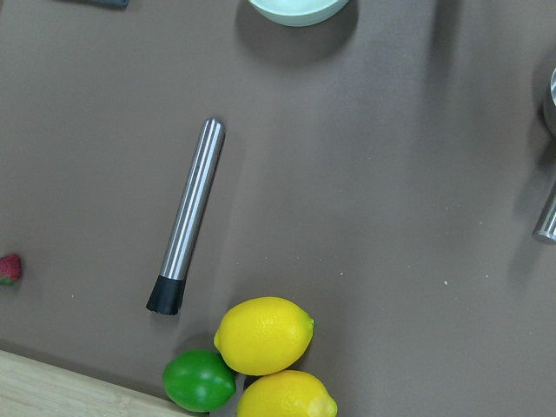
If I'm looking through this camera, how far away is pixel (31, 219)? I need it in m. 0.464m
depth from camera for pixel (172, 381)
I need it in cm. 36.8cm
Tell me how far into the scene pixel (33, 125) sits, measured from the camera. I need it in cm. 48.1cm
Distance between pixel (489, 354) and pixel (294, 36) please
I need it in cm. 37.4cm
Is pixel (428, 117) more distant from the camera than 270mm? yes
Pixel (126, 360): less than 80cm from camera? yes
